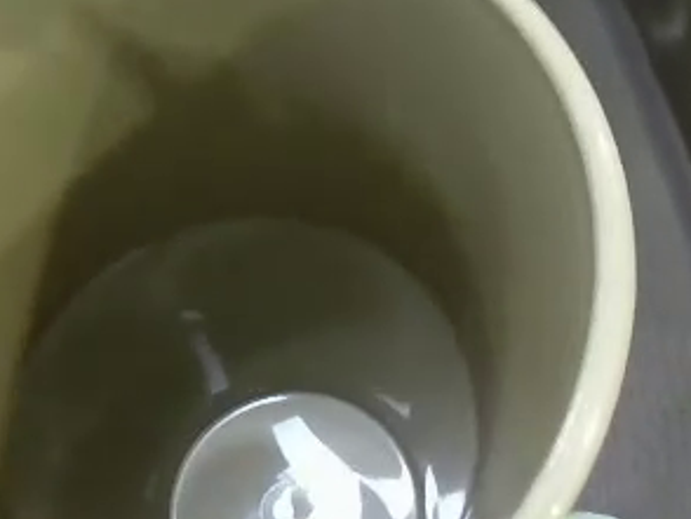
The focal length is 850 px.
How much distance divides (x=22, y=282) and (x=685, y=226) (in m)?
0.186

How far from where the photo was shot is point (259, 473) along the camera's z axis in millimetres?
154

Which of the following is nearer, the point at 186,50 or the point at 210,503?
the point at 186,50

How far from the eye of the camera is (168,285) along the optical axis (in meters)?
0.151

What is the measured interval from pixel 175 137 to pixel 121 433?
0.055 metres

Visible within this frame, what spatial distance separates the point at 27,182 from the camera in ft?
0.408

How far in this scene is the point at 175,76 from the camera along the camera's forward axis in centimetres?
12.2

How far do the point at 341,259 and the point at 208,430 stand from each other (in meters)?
0.041

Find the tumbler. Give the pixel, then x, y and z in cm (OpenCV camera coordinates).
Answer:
(165, 306), at (-3.2, 0.9, 15.2)

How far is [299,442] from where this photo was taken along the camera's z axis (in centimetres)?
15.6

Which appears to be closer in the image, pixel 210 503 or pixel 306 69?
pixel 306 69

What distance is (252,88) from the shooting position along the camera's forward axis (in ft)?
0.409

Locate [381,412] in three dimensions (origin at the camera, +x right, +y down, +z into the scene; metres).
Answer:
(0.007, 0.028, 0.155)

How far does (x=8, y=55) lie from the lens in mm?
109

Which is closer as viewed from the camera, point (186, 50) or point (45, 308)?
point (186, 50)

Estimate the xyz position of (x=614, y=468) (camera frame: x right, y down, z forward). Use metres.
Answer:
(0.070, 0.054, 0.210)

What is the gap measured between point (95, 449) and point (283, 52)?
0.078 meters

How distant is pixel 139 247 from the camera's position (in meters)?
0.148
